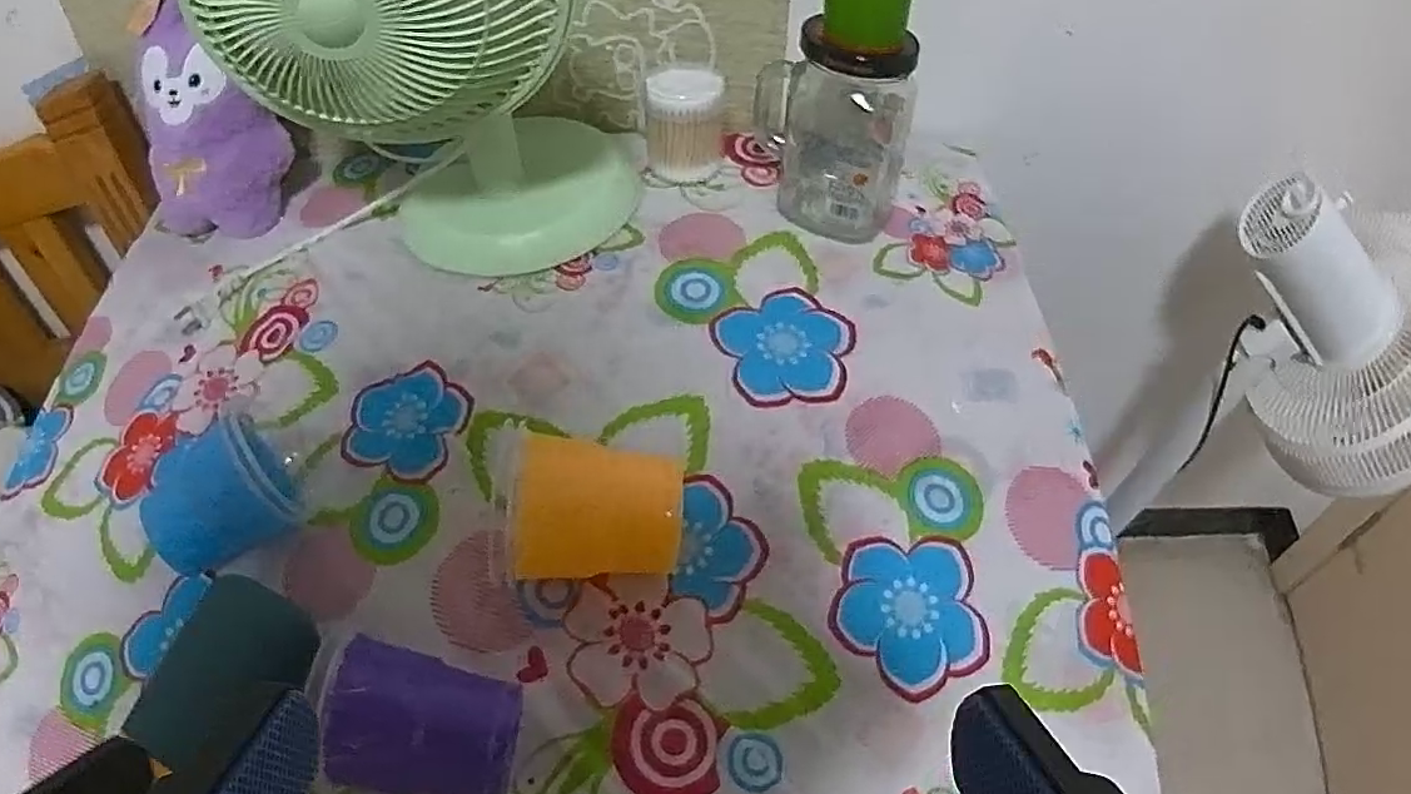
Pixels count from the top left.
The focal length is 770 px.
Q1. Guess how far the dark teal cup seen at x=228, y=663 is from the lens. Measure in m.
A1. 0.297m, roughly.

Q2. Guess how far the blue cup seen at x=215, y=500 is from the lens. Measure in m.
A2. 0.339m, roughly.

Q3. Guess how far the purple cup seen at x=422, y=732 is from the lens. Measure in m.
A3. 0.272m, roughly.

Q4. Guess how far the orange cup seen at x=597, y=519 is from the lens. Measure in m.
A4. 0.324m, roughly.

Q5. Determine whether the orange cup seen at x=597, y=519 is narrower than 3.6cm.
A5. no

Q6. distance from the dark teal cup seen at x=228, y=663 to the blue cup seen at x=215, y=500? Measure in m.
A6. Estimated: 0.086m.

